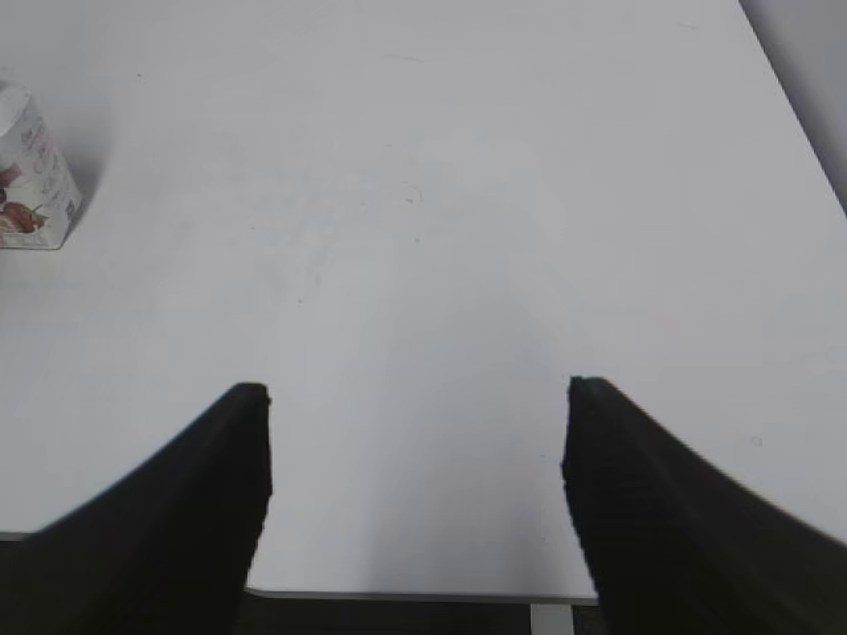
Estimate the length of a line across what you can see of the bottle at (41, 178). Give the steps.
True size: about 8.8 cm
Edge pixels: (41, 114), (41, 249)
Size in the image = 249 - 114 = 135 px
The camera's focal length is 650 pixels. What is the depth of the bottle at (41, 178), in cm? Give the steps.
Distance = focal length * true size / size in the image = 650 * 8.8 / 135 = 42.4 cm
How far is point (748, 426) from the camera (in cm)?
37.6
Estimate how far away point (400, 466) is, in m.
0.355
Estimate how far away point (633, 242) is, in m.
0.457
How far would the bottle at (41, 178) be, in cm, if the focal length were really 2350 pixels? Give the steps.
Distance = focal length * true size / size in the image = 2350 * 8.8 / 135 = 153.2 cm
